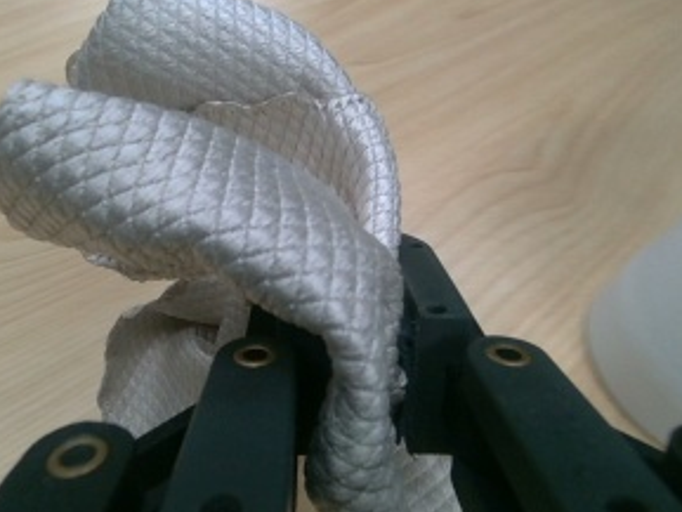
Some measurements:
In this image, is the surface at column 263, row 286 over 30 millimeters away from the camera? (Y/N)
Y
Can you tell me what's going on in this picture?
A dark gripper is pinching a bunched-up, silvery-white cloth above a light wood-grain surface, with part of a whitish rounded object at the right edge.
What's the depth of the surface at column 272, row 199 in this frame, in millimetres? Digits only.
70
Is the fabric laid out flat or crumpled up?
It is crumpled up and bunched together.
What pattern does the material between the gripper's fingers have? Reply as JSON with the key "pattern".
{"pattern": "criss-cross diamond grid"}
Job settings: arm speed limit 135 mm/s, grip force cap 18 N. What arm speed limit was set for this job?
135 mm/s
